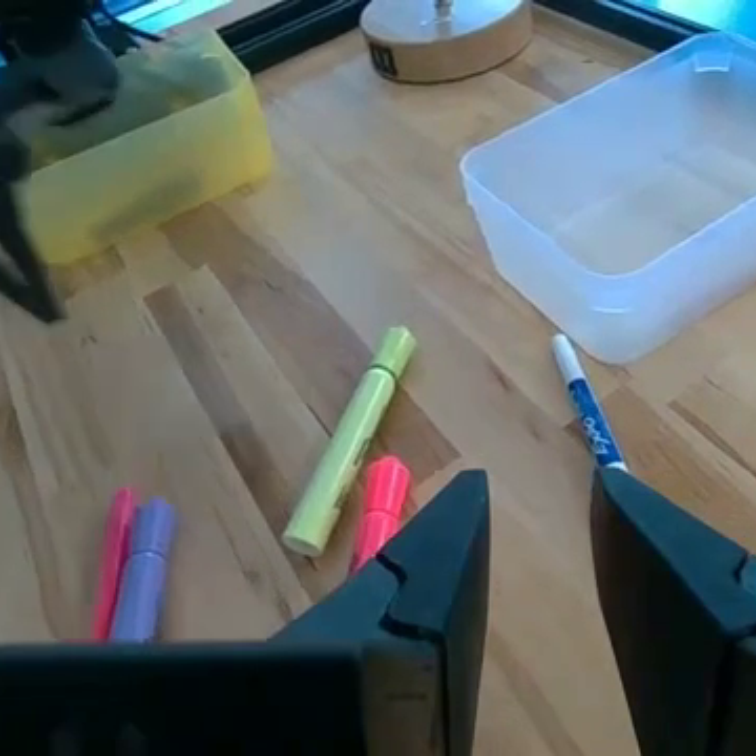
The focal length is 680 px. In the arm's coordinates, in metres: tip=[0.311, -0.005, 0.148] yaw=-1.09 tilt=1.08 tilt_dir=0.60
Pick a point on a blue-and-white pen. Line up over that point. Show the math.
Blue-and-white pen: at (597, 429)
Spot straight below the gripper: (616, 732)
Error right in the image ~ 0.007 m (as if seen from straight overhead; perspective puts the point's pixel left of the landing spot)
Error up in the image ~ 0.119 m
Image right, in the arm's axes = (cos(yaw), sin(yaw)) = (cos(-1.09), sin(-1.09)) = (0.462, -0.887)
Image up, in the arm's axes = (-sin(yaw), cos(yaw)) = (0.887, 0.462)
Move = error right * image right + error up * image up = 0.007 * (0.462, -0.887) + 0.119 * (0.887, 0.462) = (0.109, 0.049) m
Target = tip + move = (0.311, -0.005) + (0.109, 0.049) = (0.420, 0.044) m
Distance to move = sqrt(0.109**2 + 0.049**2) = 0.120 m
Lined up to begin with (within 0.02 m)? 0.120 >= 0.02, so no
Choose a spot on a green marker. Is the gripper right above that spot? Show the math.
Green marker: at (311, 523)
Spot straight below the gripper: (616, 732)
Error right in the image ~ -0.114 m
Error up in the image ~ 0.080 m
Image right, in the arm's axes = (cos(yaw), sin(yaw)) = (cos(-1.09), sin(-1.09)) = (0.462, -0.887)
Image up, in the arm's axes = (-sin(yaw), cos(yaw)) = (0.887, 0.462)
Move = error right * image right + error up * image up = -0.114 * (0.462, -0.887) + 0.080 * (0.887, 0.462) = (0.018, 0.138) m
Target = tip + move = (0.311, -0.005) + (0.018, 0.138) = (0.329, 0.133) m
Distance to move = sqrt(0.018**2 + 0.138**2) = 0.139 m
Lined up (within 0.02 m)? 0.139 >= 0.02, so no
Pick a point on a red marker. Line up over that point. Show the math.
Red marker: at (387, 473)
Spot straight below the gripper: (616, 732)
Error right in the image ~ -0.084 m
Error up in the image ~ 0.103 m
Image right, in the arm's axes = (cos(yaw), sin(yaw)) = (cos(-1.09), sin(-1.09)) = (0.462, -0.887)
Image up, in the arm's axes = (-sin(yaw), cos(yaw)) = (0.887, 0.462)
Move = error right * image right + error up * image up = -0.084 * (0.462, -0.887) + 0.103 * (0.887, 0.462) = (0.053, 0.122) m
Target = tip + move = (0.311, -0.005) + (0.053, 0.122) = (0.364, 0.117) m
Distance to move = sqrt(0.053**2 + 0.122**2) = 0.133 m
Lined up to begin with (within 0.02 m)? 0.133 >= 0.02, so no
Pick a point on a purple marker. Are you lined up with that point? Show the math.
Purple marker: at (154, 523)
Spot straight below the gripper: (616, 732)
Error right in the image ~ -0.189 m
Error up in the image ~ 0.086 m
Image right, in the arm's axes = (cos(yaw), sin(yaw)) = (cos(-1.09), sin(-1.09)) = (0.462, -0.887)
Image up, in the arm's axes = (-sin(yaw), cos(yaw)) = (0.887, 0.462)
Move = error right * image right + error up * image up = -0.189 * (0.462, -0.887) + 0.086 * (0.887, 0.462) = (-0.011, 0.207) m
Target = tip + move = (0.311, -0.005) + (-0.011, 0.207) = (0.300, 0.202) m
Distance to move = sqrt((-0.011)**2 + 0.207**2) = 0.207 m
Lined up (within 0.02 m)? 0.207 >= 0.02, so no
